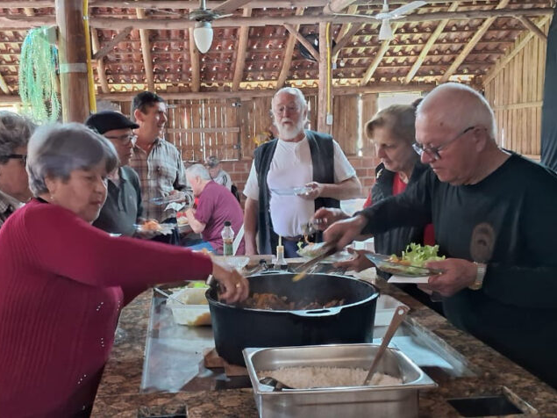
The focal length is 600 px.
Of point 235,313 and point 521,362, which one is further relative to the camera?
point 521,362

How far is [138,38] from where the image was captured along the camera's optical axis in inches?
416

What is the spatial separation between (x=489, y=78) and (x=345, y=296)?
1187cm

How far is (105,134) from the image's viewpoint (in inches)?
134

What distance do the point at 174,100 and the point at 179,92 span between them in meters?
0.21

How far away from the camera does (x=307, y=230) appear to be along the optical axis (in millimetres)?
3013

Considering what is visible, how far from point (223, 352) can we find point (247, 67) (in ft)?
34.2

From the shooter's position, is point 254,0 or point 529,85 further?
point 529,85

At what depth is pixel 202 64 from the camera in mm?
11309

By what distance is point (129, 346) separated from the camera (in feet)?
5.84

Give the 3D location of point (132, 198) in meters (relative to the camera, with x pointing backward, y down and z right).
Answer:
(-3.52, -0.06, -0.86)

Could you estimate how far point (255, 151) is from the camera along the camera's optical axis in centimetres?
418

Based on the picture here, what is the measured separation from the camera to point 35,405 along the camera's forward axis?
1.53 meters

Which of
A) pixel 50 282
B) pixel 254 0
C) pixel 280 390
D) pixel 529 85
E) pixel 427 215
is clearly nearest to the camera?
pixel 280 390

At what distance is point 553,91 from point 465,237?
6420mm

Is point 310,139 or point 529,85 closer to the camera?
point 310,139

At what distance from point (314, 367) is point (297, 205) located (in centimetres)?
253

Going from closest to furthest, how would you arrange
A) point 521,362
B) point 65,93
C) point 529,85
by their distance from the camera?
point 521,362 < point 65,93 < point 529,85

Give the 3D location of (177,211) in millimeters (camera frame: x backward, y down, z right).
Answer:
(-4345, 16, -729)

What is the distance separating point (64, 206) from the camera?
5.11ft

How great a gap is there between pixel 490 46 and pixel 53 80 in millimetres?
10173

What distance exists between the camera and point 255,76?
11749mm

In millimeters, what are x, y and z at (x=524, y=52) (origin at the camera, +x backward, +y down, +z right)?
(-11556, -2950, 4639)
